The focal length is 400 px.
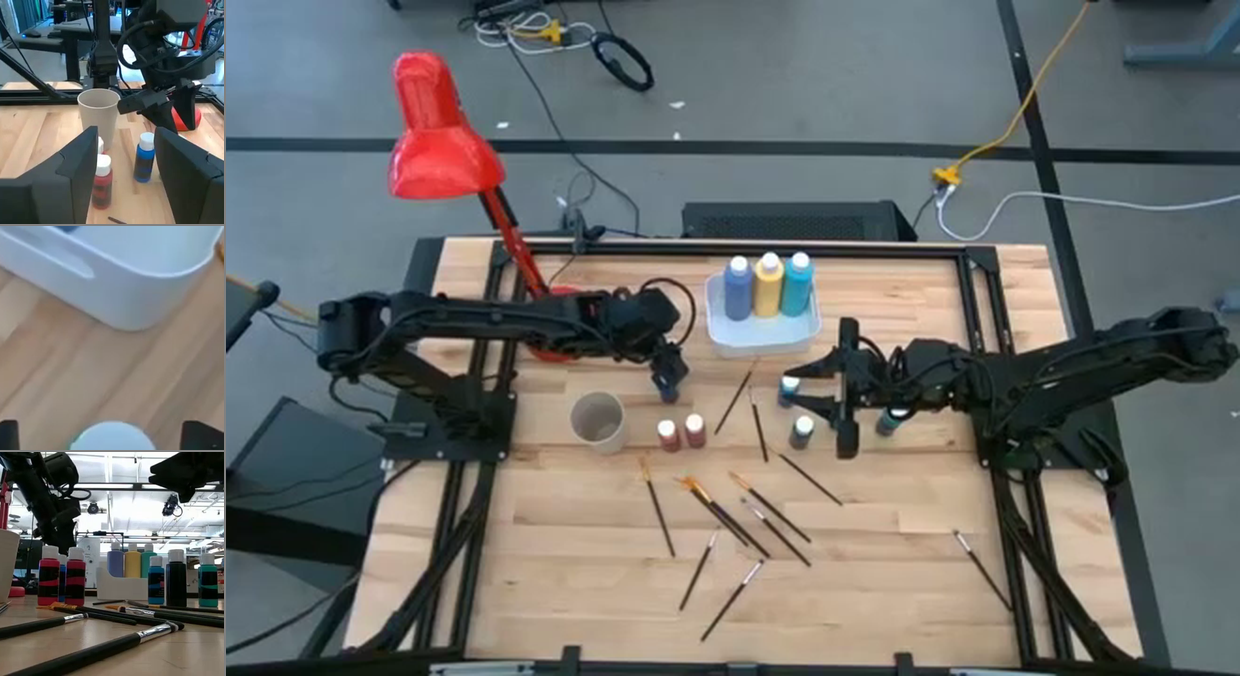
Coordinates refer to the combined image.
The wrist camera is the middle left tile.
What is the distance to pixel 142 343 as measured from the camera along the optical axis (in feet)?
0.759

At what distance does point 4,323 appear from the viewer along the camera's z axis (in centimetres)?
22.9

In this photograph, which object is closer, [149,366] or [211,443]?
[211,443]

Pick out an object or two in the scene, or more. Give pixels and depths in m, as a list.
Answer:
- smooth white tray (149,231): 0.254 m

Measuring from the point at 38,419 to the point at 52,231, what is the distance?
0.103m

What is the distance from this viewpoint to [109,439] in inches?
4.54

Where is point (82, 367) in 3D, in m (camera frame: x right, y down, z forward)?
(-0.017, 0.017, 0.224)

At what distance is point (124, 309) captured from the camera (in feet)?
0.640

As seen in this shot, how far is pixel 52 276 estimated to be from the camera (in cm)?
20.3

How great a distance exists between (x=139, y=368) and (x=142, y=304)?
0.053 meters

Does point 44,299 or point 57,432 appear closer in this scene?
point 57,432

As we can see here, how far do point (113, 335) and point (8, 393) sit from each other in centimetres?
6.8

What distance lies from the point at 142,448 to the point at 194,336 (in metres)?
0.129

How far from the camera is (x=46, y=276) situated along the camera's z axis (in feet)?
0.681

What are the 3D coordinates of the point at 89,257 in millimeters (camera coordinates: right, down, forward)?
(-9, -31, 160)

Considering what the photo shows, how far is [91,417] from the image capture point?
214mm

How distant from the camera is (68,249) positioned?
162 millimetres
